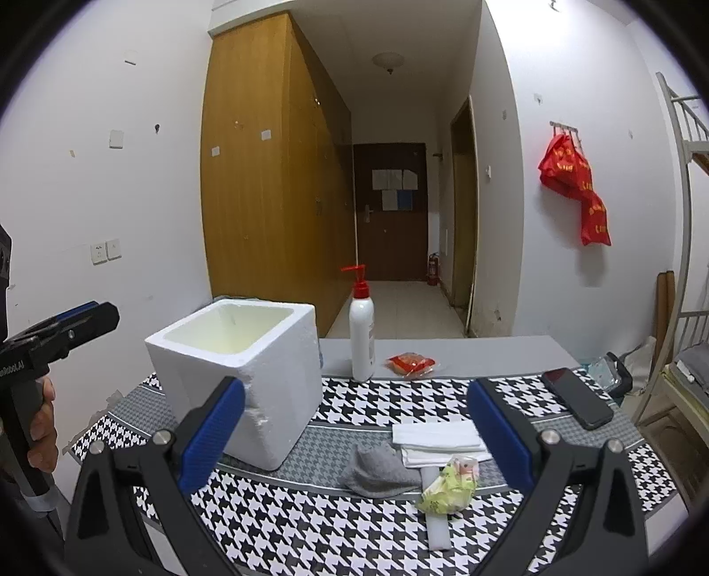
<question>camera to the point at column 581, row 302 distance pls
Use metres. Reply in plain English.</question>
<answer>The scene depth at the point at column 581, row 302 is 1.18 m.</answer>
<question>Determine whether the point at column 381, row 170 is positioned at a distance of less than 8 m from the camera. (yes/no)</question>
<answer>Yes.</answer>
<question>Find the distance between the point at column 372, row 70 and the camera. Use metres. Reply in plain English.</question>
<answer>The distance from the camera to the point at column 372, row 70 is 2.01 m.</answer>
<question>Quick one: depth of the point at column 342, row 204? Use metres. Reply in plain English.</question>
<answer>From the viewpoint of this photo, the point at column 342, row 204 is 2.97 m away.</answer>
